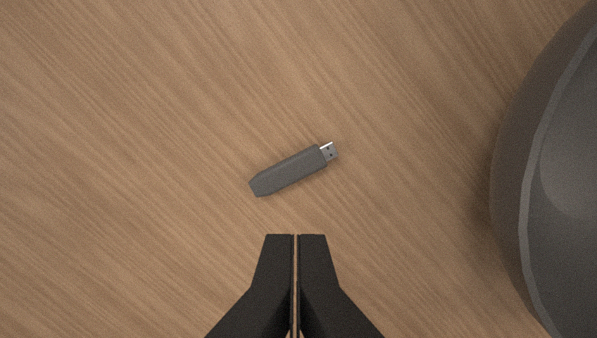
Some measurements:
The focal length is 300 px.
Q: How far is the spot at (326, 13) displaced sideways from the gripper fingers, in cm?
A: right 1.4 centimetres
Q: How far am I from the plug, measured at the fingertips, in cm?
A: 4.8 centimetres
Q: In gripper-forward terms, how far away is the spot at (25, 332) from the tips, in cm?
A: 2.9 centimetres
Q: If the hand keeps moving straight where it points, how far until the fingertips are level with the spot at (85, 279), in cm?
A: 3.7 centimetres
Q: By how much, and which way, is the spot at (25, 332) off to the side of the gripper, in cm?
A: left 14.3 centimetres
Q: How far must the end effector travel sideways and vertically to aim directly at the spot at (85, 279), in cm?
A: left 10.8 centimetres, then down 4.6 centimetres
